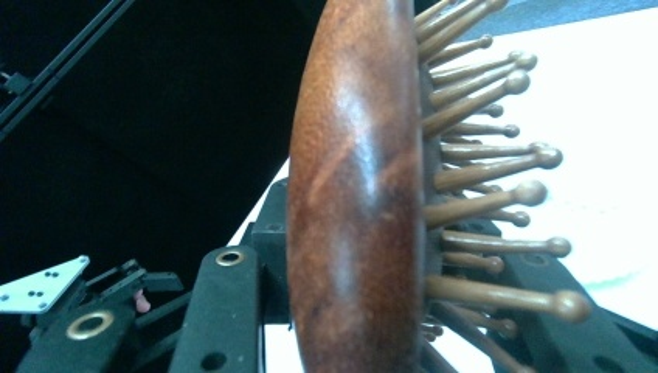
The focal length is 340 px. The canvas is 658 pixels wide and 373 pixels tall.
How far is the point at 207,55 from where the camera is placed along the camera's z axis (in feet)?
3.63

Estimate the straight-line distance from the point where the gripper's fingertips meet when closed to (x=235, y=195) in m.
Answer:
1.25

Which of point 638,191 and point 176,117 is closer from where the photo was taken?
point 638,191

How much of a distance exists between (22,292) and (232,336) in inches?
14.18

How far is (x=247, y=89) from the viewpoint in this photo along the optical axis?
122.3cm

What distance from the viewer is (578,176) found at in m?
0.28

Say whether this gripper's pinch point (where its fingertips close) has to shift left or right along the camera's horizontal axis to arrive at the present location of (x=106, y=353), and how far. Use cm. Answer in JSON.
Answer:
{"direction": "left", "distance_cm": 4.5}

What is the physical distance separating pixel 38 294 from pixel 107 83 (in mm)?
853

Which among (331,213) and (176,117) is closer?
(331,213)

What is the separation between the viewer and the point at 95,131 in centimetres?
98.3

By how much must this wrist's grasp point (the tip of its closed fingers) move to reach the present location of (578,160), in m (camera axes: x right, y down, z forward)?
(0.210, -0.031, 0.180)

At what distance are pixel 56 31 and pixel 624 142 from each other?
1.17 meters

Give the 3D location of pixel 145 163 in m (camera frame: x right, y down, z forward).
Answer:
(-0.594, -0.076, 1.091)

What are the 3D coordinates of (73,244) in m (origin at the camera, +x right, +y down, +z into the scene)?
(-0.785, 0.177, 1.032)

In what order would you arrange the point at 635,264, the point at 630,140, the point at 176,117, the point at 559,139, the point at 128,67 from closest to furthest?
the point at 635,264, the point at 630,140, the point at 559,139, the point at 128,67, the point at 176,117

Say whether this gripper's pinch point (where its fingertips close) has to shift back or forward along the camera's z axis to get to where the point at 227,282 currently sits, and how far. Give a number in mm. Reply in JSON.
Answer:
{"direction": "back", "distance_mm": 43}

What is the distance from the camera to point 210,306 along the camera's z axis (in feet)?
0.20

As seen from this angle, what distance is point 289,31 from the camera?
4.180 feet

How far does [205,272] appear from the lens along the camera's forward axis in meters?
0.07

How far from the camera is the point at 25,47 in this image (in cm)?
84.0

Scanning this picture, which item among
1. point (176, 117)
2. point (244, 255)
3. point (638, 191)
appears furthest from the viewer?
point (176, 117)

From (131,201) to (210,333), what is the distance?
3.984 feet

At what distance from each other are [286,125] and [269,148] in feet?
0.39

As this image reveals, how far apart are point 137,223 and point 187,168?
242 millimetres

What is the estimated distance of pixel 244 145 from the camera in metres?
1.27

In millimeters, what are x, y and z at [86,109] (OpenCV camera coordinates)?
(-687, -221, 951)

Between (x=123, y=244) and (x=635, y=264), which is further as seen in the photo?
(x=123, y=244)
